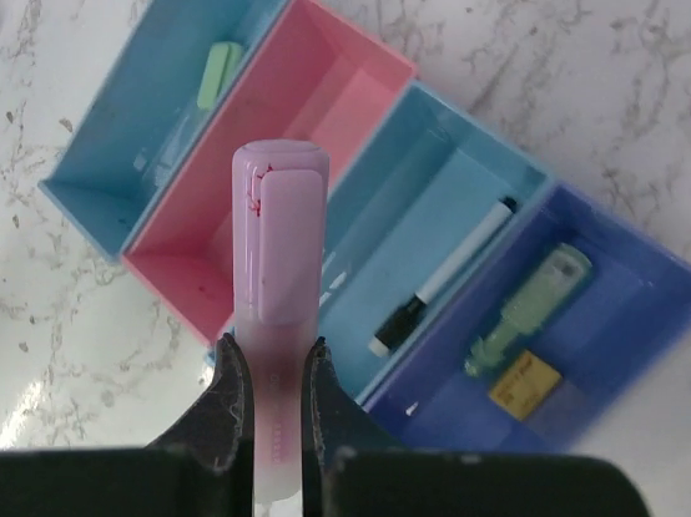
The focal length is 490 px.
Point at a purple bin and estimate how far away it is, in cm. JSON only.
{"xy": [616, 325], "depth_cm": 24.0}
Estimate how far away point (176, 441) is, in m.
0.078
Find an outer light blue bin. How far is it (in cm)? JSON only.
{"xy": [131, 137], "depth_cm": 31.5}
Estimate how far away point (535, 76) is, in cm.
26.1
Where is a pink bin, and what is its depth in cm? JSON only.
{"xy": [317, 126], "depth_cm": 30.1}
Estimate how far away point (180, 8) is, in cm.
27.5
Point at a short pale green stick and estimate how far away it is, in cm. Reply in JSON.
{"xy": [220, 72], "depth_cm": 30.2}
